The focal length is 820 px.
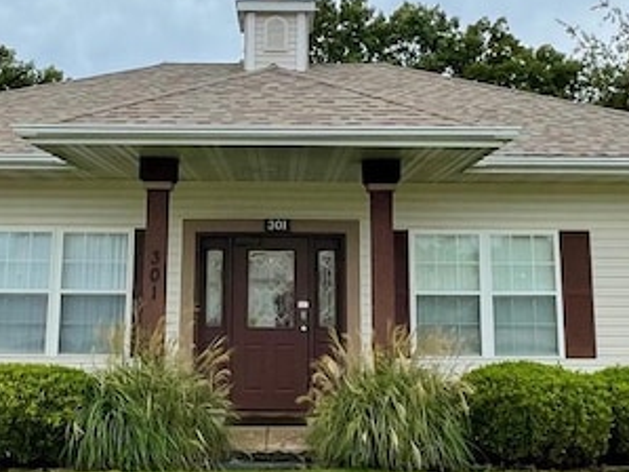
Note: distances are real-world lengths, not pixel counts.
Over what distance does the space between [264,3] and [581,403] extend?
25.8 ft

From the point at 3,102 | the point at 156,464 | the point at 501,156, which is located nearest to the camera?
the point at 156,464

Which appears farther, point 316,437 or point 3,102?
point 3,102

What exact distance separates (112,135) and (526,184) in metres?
4.92

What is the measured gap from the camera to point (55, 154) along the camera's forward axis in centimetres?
793

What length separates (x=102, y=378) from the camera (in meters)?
7.23

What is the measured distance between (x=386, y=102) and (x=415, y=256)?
2.29 meters

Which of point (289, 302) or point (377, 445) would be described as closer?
point (377, 445)

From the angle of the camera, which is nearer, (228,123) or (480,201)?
(228,123)

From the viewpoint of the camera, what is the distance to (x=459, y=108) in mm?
10854

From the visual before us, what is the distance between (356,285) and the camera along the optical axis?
9544 mm

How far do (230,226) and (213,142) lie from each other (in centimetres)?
240

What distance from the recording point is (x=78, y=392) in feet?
23.0

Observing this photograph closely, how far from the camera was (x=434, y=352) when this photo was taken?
23.9ft

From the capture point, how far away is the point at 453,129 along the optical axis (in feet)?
23.5

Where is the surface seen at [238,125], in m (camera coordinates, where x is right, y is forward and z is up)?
(-0.67, 7.17, 0.98)

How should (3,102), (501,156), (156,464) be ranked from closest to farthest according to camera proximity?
(156,464) < (501,156) < (3,102)

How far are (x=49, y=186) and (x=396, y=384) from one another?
15.7 ft

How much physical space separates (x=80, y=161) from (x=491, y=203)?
4.64 m

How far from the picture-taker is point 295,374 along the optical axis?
9.55 m

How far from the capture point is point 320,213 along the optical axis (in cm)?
959

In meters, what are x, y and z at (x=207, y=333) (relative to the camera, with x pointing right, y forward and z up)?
(-1.24, 9.58, -1.10)

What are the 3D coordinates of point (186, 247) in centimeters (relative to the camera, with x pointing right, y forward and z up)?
(-149, 953, -12)
